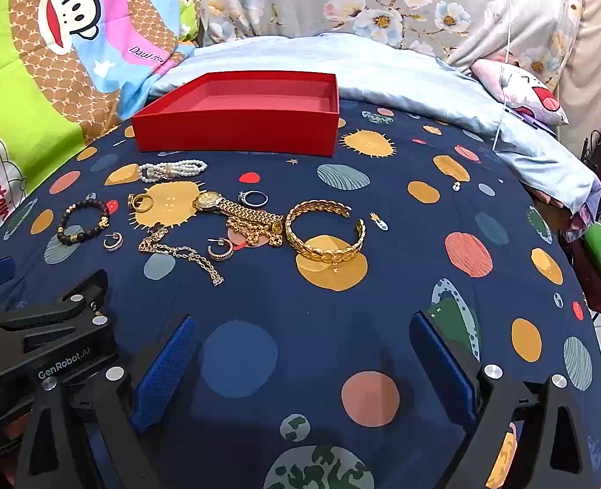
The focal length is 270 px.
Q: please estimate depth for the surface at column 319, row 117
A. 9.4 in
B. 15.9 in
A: A.
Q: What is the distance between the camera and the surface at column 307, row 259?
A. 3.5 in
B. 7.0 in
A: B.
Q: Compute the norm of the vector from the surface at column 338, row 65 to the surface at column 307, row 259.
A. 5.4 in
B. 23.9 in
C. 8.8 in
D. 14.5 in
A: B.
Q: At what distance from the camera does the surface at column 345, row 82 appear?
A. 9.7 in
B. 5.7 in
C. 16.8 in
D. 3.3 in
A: C.
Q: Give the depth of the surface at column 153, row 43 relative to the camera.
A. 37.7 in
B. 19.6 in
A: B.
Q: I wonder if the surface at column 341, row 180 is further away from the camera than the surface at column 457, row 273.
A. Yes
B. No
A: A.
